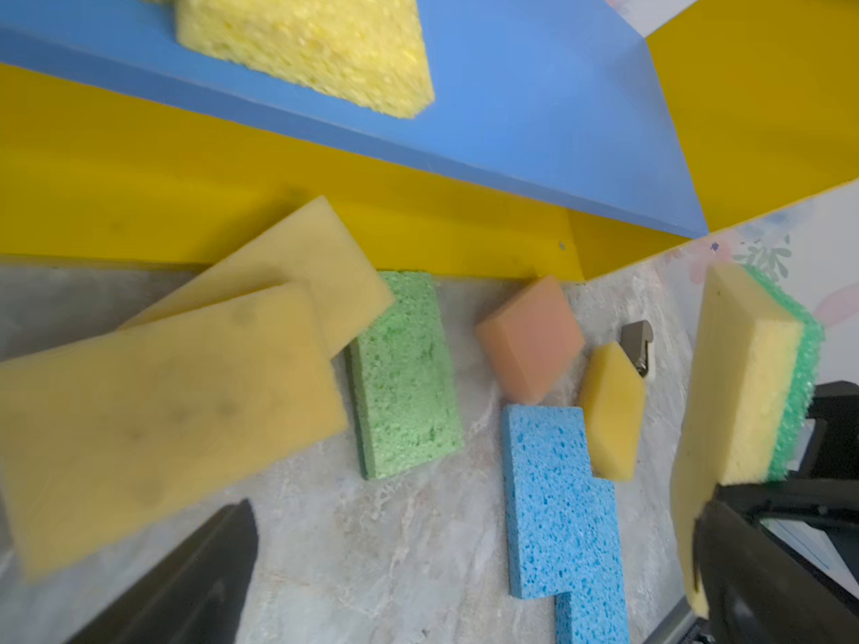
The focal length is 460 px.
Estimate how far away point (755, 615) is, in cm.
7.5
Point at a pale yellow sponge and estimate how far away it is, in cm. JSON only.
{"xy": [296, 1], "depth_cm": 13.0}
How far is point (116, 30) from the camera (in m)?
0.108
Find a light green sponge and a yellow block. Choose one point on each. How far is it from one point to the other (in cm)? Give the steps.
Light green sponge: pixel (405, 395), depth ≈ 28.2 cm
Yellow block: pixel (128, 420), depth ≈ 17.3 cm
Difference across the image ≈ 9.0 cm
Depth difference = 28.2 - 17.3 = 10.9 cm
Straight-line distance = √(difference across the image² + depth difference²) = √(9.0² + 10.9²) = 14.1 cm
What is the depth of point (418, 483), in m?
0.292
